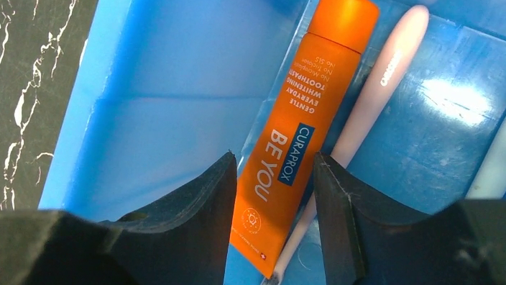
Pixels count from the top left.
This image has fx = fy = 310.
**Question:** how far in front of the tool tip is the blue bin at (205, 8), along the approach
Give it in m.
**Answer:** 0.009 m.

**Question:** Should you shift left or right to be lined up with the blue bin?
Options: left | right
**Answer:** left

**Question:** What lateral offset do the fingertips have to make up to be aligned with the orange tube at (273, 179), in m?
**Answer:** 0.005 m to the right.

